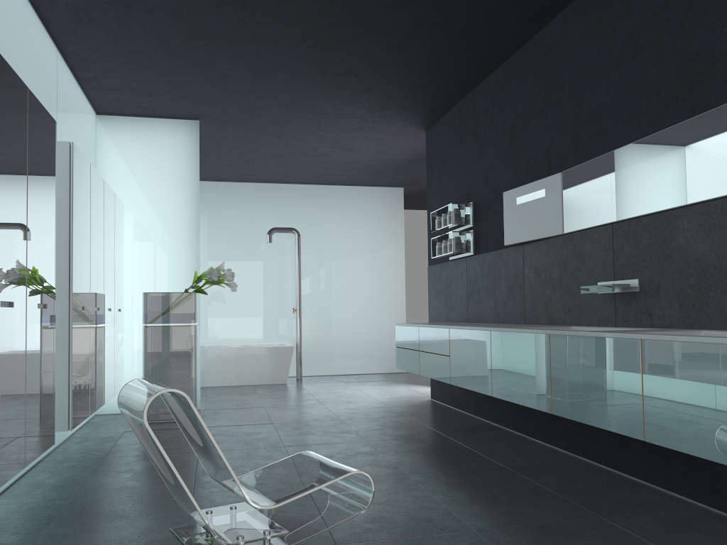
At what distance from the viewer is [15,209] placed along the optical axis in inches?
136

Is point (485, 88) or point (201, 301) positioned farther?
point (201, 301)

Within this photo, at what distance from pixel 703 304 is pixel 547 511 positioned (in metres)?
1.58

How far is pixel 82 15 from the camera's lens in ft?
17.6

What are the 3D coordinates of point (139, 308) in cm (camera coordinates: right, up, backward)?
(-284, -28, -797)

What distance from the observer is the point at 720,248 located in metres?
3.70

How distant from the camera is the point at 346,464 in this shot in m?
5.07

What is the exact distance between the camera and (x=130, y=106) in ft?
25.2

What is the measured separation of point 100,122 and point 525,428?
6.27 meters

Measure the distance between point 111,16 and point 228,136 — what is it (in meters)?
3.68

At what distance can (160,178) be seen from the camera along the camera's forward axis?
810 cm

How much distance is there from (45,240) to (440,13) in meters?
3.67

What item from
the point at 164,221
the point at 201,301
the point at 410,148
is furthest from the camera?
the point at 201,301

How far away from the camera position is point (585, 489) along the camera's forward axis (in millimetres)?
4268

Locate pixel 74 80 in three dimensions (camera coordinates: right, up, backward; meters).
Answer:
(-3.10, 2.21, -6.76)

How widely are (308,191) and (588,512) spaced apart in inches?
376

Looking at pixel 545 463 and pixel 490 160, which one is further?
pixel 490 160

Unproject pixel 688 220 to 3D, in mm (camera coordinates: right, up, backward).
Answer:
(2044, 415, -3961)

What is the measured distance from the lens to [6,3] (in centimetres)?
456

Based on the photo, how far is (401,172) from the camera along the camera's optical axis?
11.6 meters

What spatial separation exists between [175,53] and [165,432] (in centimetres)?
384

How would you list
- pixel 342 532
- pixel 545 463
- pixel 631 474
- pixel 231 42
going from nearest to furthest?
pixel 342 532 < pixel 631 474 < pixel 545 463 < pixel 231 42

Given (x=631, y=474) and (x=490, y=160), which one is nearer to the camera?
(x=631, y=474)
